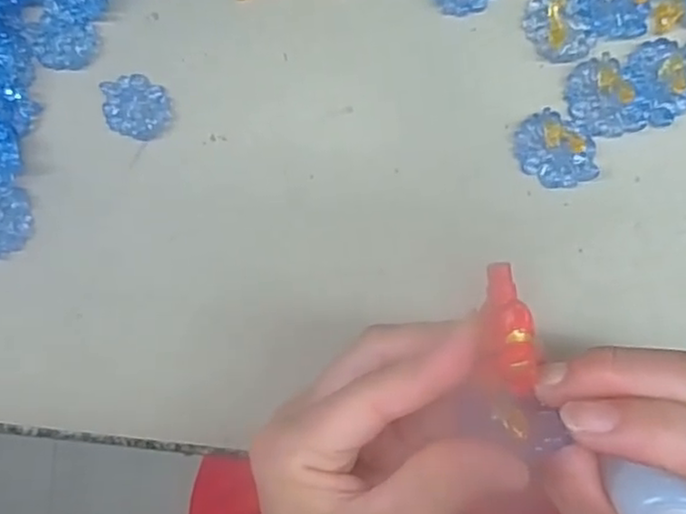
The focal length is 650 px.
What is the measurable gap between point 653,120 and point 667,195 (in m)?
0.034

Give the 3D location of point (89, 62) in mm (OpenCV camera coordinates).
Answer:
(-133, -102, 330)

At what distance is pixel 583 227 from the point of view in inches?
11.99

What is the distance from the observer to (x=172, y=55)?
32.9cm

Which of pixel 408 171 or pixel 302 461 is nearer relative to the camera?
pixel 302 461

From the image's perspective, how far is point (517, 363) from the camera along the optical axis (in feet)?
0.627

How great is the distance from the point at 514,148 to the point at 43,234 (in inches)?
9.39

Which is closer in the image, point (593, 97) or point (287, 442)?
point (287, 442)

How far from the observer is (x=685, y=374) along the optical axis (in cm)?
18.6

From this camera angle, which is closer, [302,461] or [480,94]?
[302,461]

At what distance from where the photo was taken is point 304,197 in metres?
0.319

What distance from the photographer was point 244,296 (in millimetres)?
319

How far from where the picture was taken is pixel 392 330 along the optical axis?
0.225 meters

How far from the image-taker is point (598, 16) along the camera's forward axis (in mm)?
308

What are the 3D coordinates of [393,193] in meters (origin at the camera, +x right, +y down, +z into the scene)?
(0.023, -0.031, 0.316)

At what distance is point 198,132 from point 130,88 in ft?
0.142

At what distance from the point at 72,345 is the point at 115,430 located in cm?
4.8

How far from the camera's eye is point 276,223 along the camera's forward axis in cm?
31.9

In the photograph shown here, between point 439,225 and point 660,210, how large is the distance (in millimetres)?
96

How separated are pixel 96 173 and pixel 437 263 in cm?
17.6

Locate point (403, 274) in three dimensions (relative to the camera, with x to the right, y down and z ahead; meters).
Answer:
(0.028, 0.008, 0.313)
